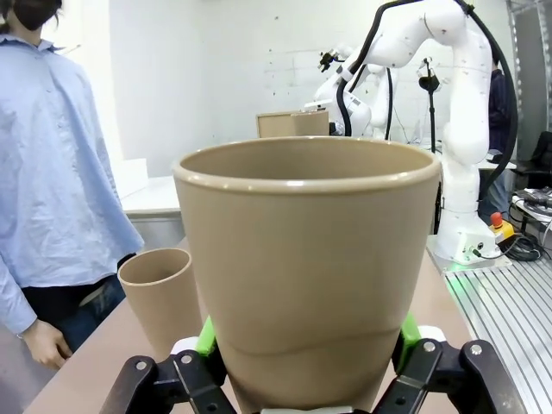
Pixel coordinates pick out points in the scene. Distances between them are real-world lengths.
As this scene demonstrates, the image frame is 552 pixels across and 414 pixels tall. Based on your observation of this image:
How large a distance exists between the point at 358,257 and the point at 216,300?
41 millimetres

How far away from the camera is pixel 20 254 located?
1.474 feet

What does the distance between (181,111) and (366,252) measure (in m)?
2.839

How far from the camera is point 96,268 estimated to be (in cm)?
55.5

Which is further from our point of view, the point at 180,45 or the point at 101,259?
the point at 180,45

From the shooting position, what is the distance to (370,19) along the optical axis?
2.757m

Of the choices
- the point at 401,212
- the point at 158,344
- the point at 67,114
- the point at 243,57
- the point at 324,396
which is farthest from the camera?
the point at 243,57

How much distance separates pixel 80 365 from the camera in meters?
0.377

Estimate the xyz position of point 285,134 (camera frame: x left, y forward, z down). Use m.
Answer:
(-0.026, 2.130, -0.621)

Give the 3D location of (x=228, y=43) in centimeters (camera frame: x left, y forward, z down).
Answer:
(59.0, 298.4, -196.0)

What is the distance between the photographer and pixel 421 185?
0.215 ft

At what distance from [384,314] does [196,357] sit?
6.4 cm

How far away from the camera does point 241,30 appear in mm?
2926

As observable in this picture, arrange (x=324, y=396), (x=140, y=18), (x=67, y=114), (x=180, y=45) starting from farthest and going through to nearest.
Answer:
(x=180, y=45) → (x=140, y=18) → (x=67, y=114) → (x=324, y=396)

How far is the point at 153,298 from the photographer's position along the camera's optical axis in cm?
29.9

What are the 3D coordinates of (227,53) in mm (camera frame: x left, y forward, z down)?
(601, 3027, -1860)

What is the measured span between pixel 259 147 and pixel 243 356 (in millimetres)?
79

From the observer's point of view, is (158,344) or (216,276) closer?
(216,276)

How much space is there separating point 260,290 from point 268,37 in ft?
11.538

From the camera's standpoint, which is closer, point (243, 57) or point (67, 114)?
point (67, 114)

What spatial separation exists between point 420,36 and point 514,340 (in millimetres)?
736

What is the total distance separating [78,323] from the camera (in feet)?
1.856

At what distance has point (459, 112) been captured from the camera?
673 millimetres
